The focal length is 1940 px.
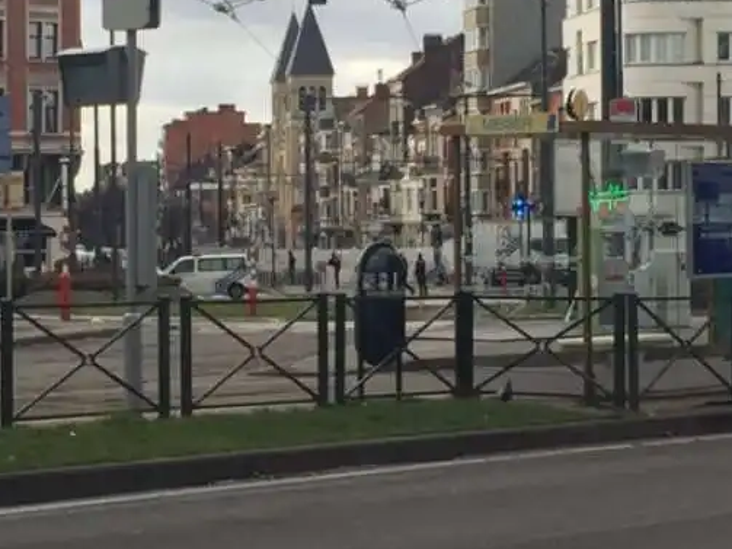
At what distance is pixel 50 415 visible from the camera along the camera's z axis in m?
16.5

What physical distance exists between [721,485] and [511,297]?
469 centimetres

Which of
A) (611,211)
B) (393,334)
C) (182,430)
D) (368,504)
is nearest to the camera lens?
(368,504)

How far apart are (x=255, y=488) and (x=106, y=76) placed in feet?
16.8

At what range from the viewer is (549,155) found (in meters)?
23.1

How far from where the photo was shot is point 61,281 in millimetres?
40760

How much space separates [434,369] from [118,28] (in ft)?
14.9

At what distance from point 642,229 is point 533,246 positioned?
29.9 m

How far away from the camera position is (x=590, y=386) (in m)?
18.6

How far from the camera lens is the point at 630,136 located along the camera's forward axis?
65.8 feet

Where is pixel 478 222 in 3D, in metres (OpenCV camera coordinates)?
(3.45, -1.62, 60.02)

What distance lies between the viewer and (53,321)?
76.3 feet

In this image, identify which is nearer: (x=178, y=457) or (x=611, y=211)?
(x=178, y=457)

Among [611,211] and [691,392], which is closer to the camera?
[691,392]

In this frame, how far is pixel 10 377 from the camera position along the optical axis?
16158 millimetres

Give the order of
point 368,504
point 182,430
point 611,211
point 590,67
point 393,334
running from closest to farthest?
point 368,504
point 182,430
point 393,334
point 611,211
point 590,67

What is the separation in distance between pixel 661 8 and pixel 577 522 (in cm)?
6628

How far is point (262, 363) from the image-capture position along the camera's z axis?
725 inches

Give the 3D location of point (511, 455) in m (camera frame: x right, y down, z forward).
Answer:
(1.20, 1.49, 16.13)

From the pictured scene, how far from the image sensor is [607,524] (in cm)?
1189

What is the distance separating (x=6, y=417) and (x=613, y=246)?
13509mm

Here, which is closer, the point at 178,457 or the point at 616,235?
the point at 178,457

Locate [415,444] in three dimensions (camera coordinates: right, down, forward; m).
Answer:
(0.40, 1.37, 15.68)
